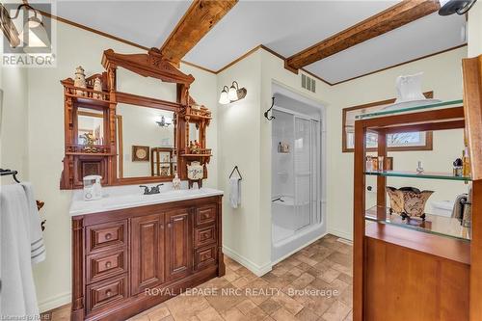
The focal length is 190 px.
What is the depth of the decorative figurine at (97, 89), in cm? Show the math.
Endpoints: (97, 77), (97, 99)
True size ≈ 20.1 cm
Size in the image = 99 − 77 = 22 px
Depth = focal length × true size / size in the image = 190 × 20.1 / 22 = 173.6 cm
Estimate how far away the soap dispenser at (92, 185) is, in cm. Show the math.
Endpoints: (92, 174), (92, 200)
True size ≈ 22.6 cm
Size in the image = 200 − 174 = 26 px
Depth = focal length × true size / size in the image = 190 × 22.6 / 26 = 165.2 cm
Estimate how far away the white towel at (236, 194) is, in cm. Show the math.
Endpoints: (235, 177), (235, 208)
True size ≈ 38.7 cm
Size in the image = 208 − 177 = 31 px
Depth = focal length × true size / size in the image = 190 × 38.7 / 31 = 237.2 cm
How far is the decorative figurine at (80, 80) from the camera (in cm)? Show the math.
Endpoints: (78, 65), (80, 95)
True size ≈ 26.5 cm
Size in the image = √((80 − 78)² + (95 − 65)²) = 30 px
Depth = focal length × true size / size in the image = 190 × 26.5 / 30 = 167.8 cm
